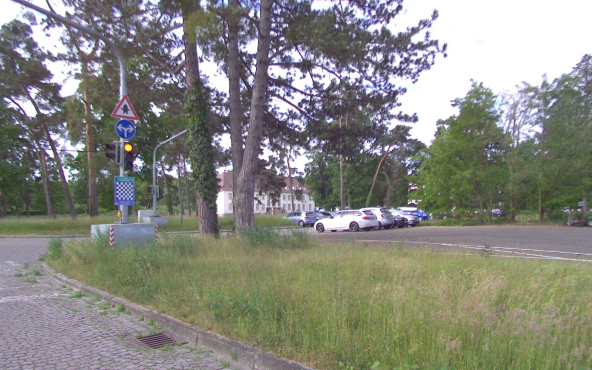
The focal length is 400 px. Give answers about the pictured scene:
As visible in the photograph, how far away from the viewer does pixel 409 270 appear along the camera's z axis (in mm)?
7482

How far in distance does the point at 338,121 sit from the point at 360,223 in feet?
25.3

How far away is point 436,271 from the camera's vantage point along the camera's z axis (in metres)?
6.68

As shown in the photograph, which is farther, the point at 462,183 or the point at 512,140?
the point at 462,183

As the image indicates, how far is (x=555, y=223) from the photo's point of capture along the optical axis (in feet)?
87.6

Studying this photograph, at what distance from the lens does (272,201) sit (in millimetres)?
43337

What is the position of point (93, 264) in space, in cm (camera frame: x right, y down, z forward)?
(-473, 180, 922)

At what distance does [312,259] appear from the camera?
9.28 meters

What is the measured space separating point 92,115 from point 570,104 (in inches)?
1416

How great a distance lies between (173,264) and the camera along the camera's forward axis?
339 inches

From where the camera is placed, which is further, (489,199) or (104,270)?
(489,199)

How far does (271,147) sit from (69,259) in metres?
11.8

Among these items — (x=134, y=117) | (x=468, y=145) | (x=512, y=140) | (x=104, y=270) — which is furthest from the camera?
(x=468, y=145)

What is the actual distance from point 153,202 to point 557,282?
96.8 ft

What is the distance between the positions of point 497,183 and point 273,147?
52.8ft

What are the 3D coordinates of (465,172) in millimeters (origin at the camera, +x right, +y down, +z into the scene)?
(12086, -841, 28679)

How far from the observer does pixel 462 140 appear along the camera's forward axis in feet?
98.4

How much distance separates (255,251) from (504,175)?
2251cm

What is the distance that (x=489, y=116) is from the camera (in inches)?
1181

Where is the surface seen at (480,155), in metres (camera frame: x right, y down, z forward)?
(13.57, -2.08, 29.56)

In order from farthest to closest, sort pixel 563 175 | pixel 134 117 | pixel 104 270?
pixel 563 175 > pixel 134 117 > pixel 104 270

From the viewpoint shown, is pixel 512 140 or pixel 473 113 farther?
pixel 473 113

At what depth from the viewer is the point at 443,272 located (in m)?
6.78
